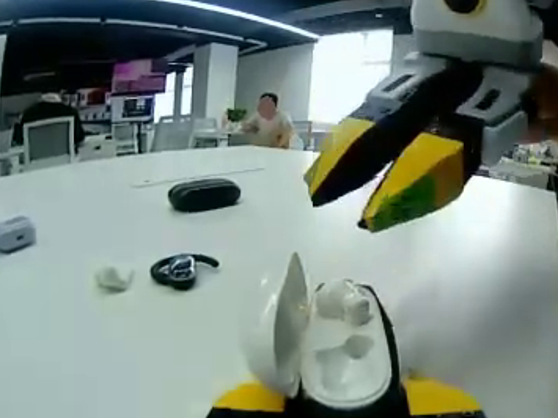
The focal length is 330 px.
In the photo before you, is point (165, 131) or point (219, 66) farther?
point (219, 66)

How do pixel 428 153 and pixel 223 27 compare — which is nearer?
pixel 428 153

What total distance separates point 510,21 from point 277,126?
3.297 metres

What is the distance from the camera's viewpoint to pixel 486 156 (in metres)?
0.125

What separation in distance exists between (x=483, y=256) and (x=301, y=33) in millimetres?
5974

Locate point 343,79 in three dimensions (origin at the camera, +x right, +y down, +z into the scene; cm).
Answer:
(102.0, -220.6, 525.9)

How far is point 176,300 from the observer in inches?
7.40

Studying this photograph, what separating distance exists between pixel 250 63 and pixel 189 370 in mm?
6971

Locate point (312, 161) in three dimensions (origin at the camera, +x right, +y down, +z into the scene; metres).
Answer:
(0.085, -0.126, 0.869)

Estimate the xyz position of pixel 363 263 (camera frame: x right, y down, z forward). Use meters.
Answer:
(0.063, 0.041, 0.240)

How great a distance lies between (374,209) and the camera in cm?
11.4

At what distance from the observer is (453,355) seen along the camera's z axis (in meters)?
0.130

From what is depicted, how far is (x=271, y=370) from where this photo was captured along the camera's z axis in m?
0.073

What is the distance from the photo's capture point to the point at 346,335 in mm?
90

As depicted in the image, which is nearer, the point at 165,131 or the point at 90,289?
the point at 90,289

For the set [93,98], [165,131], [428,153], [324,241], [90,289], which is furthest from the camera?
[93,98]

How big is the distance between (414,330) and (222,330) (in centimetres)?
9.9

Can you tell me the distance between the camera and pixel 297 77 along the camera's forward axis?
18.970 feet

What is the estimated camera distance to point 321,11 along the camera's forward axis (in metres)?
4.347

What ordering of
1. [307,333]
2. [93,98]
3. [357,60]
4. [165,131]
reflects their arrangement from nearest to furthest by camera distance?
[307,333], [165,131], [357,60], [93,98]

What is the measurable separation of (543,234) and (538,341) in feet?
0.810

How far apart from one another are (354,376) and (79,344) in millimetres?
140

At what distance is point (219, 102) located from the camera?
622.1 cm
